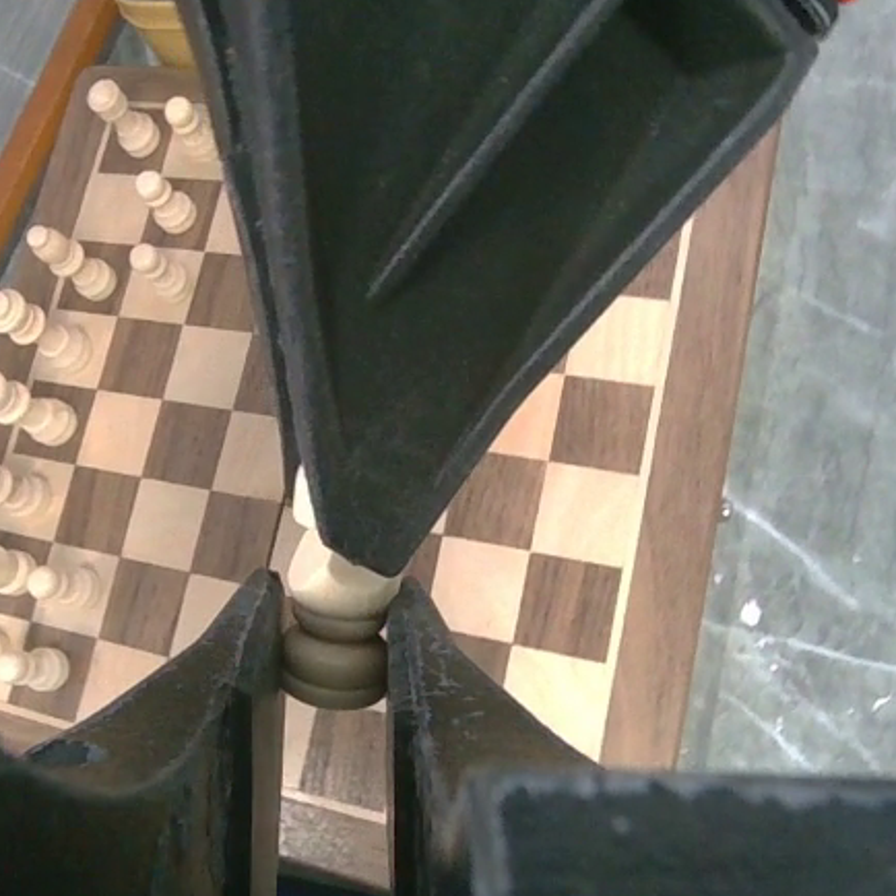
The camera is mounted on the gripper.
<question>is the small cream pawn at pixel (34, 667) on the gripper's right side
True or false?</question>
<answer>False</answer>
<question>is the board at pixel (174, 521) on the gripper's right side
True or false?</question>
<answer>False</answer>
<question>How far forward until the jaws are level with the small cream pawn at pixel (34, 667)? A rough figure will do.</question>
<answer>~6 centimeters</answer>
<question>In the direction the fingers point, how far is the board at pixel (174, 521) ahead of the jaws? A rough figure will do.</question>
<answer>~12 centimeters</answer>
